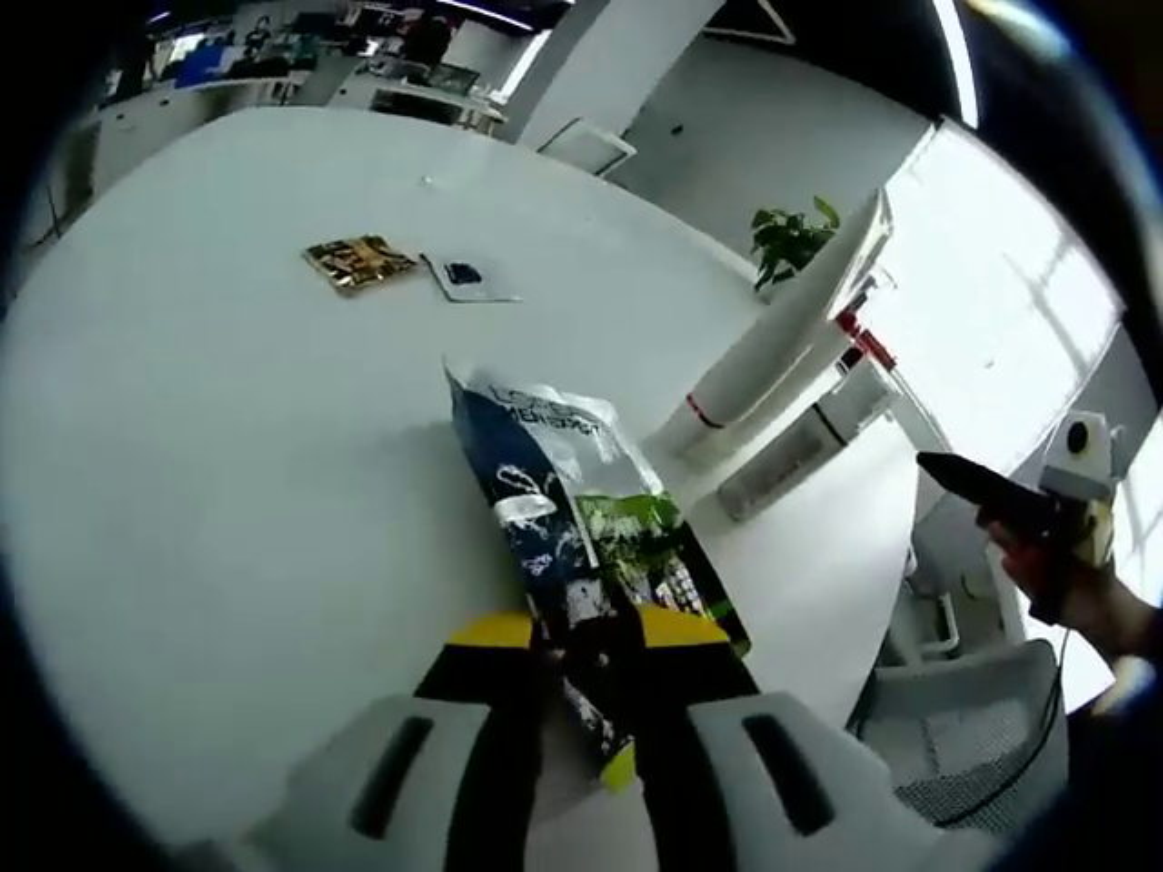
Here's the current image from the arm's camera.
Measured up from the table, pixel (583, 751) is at 0.000m.
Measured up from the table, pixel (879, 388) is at 0.115m.
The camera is 0.126m above the table.
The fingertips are 0.016m off the table.
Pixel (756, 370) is 0.073m above the table.
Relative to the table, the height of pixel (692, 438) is 0.019m.
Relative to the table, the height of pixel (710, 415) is 0.037m.
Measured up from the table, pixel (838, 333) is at 0.116m.
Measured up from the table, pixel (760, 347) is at 0.084m.
